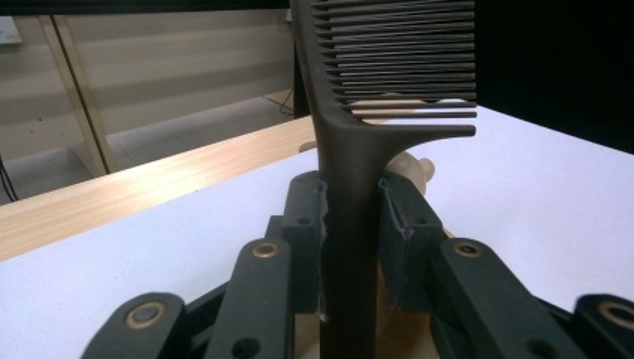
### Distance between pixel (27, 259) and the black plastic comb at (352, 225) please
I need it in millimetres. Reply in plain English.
Taking depth into account, pixel (27, 259) and the black plastic comb at (352, 225) are 207 mm apart.

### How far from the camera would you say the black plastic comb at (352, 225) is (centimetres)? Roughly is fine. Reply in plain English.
Along the camera's viewing axis, the black plastic comb at (352, 225) is 8 cm out.

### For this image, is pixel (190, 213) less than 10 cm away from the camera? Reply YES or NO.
NO

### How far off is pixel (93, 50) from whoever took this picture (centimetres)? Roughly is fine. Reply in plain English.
Pixel (93, 50) sits 104 cm from the camera.

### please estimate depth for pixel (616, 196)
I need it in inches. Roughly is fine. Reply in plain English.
The estimated depth of pixel (616, 196) from the camera is 11 in.

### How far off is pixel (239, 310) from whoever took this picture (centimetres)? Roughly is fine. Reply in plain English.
From the lens, pixel (239, 310) is about 5 cm away.

